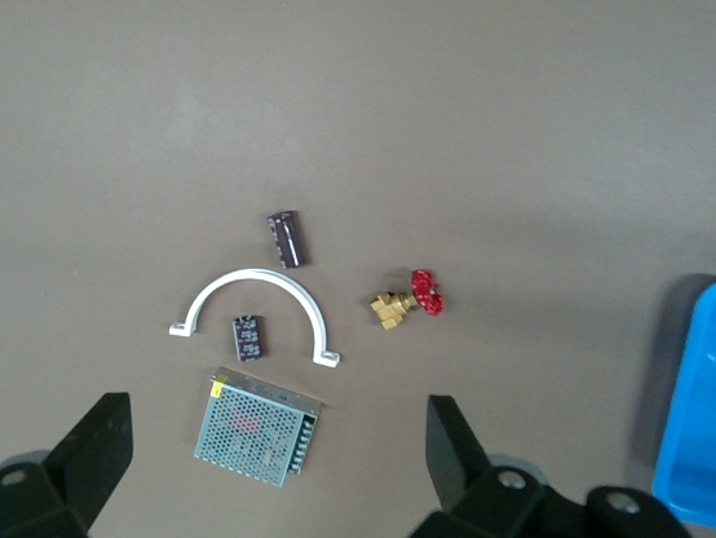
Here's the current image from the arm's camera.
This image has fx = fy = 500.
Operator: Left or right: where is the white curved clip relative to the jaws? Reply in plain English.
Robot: Relative to the gripper, the white curved clip is on the right.
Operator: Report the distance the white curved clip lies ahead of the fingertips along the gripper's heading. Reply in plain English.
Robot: Moving straight along its axis, the tool tip reaches the level of the white curved clip after 392 mm.
